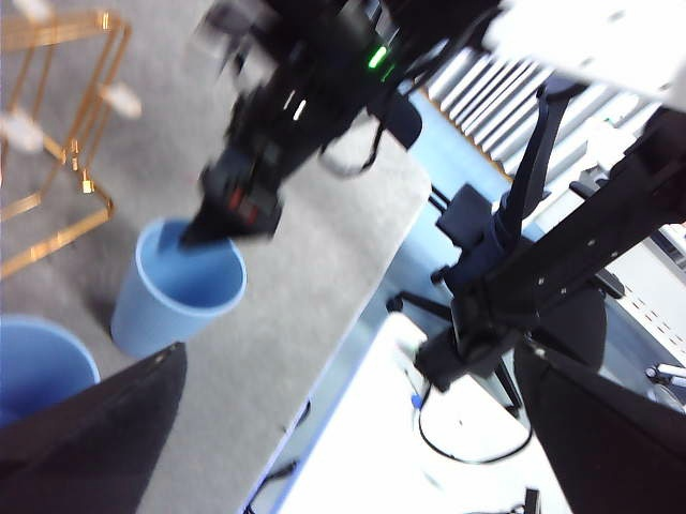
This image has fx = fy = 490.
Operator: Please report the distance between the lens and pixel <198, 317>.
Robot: Around 35.3 cm.
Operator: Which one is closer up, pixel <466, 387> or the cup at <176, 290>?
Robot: The cup at <176, 290>, I think.
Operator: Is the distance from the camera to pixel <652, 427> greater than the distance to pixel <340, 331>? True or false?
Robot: false
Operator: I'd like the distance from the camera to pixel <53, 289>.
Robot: Close to 39.9 cm.
